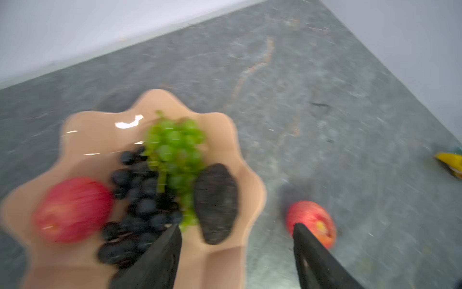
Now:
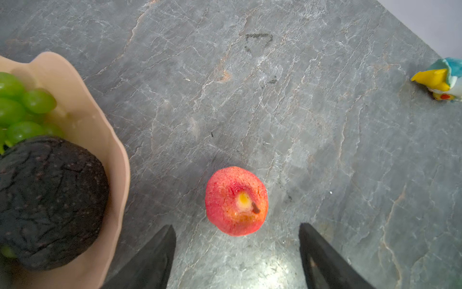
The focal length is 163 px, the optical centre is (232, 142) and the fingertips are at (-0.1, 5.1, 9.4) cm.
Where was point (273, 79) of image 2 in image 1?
[330, 139]
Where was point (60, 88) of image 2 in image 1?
[213, 131]
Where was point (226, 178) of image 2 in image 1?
[309, 208]
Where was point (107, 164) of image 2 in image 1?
[237, 184]
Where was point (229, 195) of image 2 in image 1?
[311, 221]
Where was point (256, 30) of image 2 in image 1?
[319, 100]
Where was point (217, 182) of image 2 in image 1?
[303, 210]
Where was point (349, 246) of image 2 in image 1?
[384, 281]
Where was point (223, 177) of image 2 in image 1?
[307, 207]
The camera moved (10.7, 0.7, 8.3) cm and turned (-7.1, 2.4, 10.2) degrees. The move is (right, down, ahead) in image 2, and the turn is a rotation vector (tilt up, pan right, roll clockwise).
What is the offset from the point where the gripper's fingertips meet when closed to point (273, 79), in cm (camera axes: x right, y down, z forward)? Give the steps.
In image 1: (330, 139)
Lens distortion: small
Corrected for the turn = (330, 139) rotated by (7.1, -2.4, -10.2) degrees = (319, 102)
Shift in x = 319 - 273 = 46 px
Pixels from centre = 319 - 232 = 87 px
Depth = (focal length × move right - pixels from centre × move ahead) / shift = (163 × 10.7 - 87 × 8.3) / 46 = (1744.1 - 722.1) / 46 = 1022 / 46 = 22.2 cm
Right of the camera ≈ 5.6 cm
Down from the camera ≈ -8.0 cm
Offset = (right, down, depth) - fingertips = (5.6, -8.0, 22.2) - (-0.1, 5.1, 9.4) = (5.7, -13.1, 12.8) cm
If I closed now, would that point be between the fingertips? no
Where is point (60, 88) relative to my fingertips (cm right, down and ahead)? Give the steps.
In image 1: (213, 131)
Lens distortion: small
Corrected for the turn = (213, 131) rotated by (7.1, -2.4, -10.2) degrees = (202, 115)
Shift in x = 202 - 60 = 142 px
Pixels from centre = 202 - 232 = -30 px
Depth = (focal length × move right - pixels from centre × move ahead) / shift = (163 × 10.7 - (-30) × 8.3) / 142 = (1744.1 - (-249)) / 142 = 1993.1 / 142 = 14.0 cm
Right of the camera ≈ -14.9 cm
Down from the camera ≈ -4.4 cm
Offset = (right, down, depth) - fingertips = (-14.9, -4.4, 14.0) - (-0.1, 5.1, 9.4) = (-14.8, -9.5, 4.6) cm
If I closed now, would that point be between the fingertips? no
